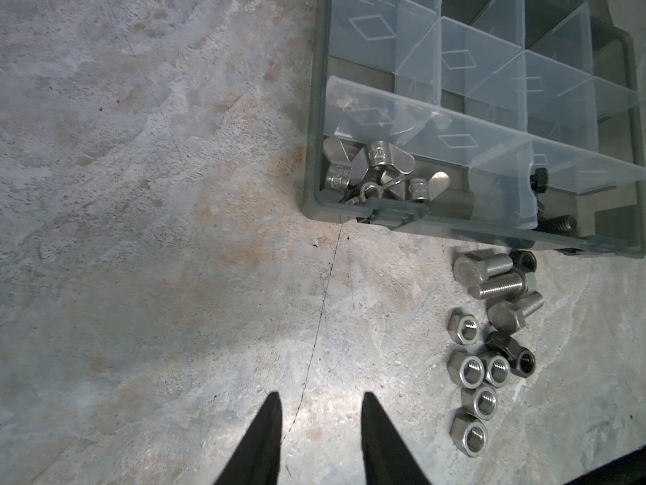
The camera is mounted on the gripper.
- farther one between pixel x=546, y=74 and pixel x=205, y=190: Pixel x=546, y=74
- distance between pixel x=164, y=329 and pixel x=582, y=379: 363mm
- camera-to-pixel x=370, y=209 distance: 162mm
